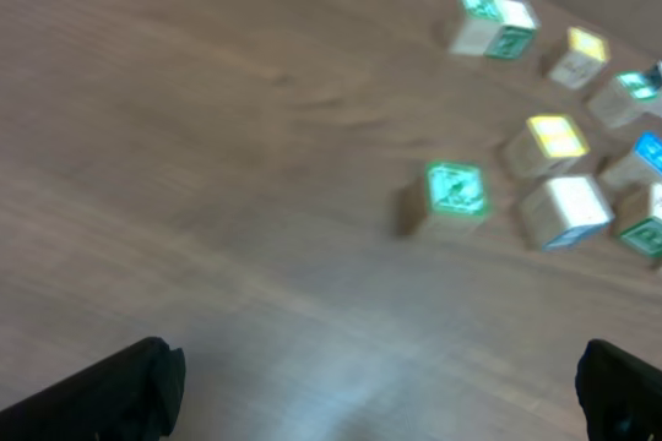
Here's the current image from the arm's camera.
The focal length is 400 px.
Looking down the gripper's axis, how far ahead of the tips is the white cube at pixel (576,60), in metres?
Approx. 0.251 metres.
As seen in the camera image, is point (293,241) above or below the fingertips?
Above.
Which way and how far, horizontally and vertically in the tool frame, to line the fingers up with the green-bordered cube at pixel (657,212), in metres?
0.170 metres to the right, then 0.024 metres down.
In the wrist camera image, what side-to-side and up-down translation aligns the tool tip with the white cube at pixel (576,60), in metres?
0.158 metres to the right, then 0.050 metres up.
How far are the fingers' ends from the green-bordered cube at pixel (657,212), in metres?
Approx. 0.221 metres.
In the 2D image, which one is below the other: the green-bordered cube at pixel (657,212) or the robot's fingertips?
The robot's fingertips.
